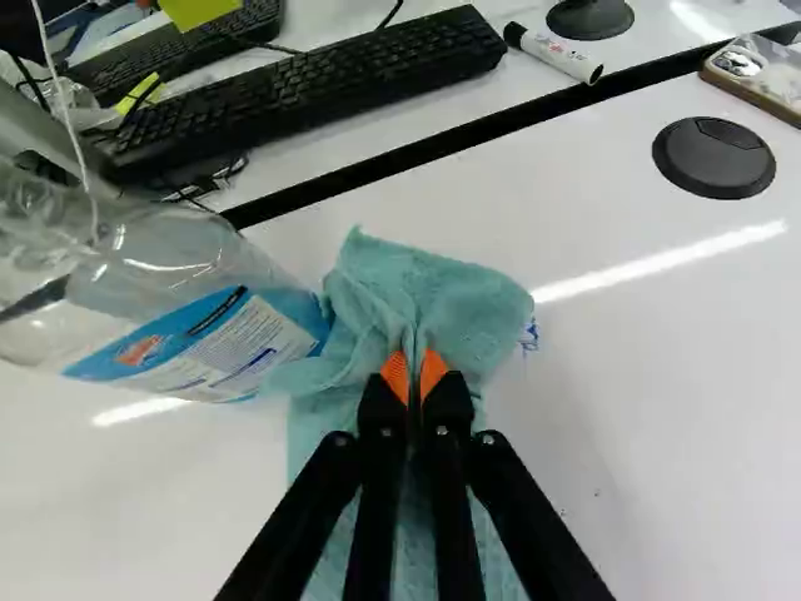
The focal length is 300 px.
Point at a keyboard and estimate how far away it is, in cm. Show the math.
Position in the image: (313, 90)
Edge pixels: (111, 152), (495, 31)
Span in the image = √((495 - 111)² + (152 - 31)²) = 403 px
Actual span ≈ 43.6 cm
Distance = focal length × actual span / span in the image = 300 × 43.6 / 403 = 32.5 cm
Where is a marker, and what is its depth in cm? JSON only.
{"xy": [553, 53], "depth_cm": 28.7}
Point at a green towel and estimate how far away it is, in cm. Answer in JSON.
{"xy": [432, 298], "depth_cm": 16.2}
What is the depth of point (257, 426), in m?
0.22
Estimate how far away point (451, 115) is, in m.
0.30
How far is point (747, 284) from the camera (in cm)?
19.7
